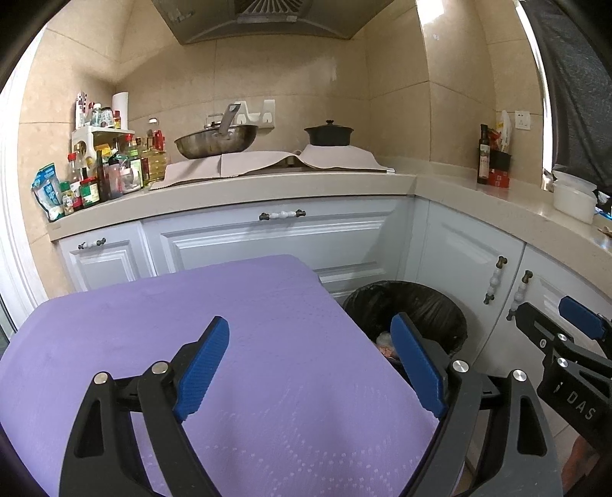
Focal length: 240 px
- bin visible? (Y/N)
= Y
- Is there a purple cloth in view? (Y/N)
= Y
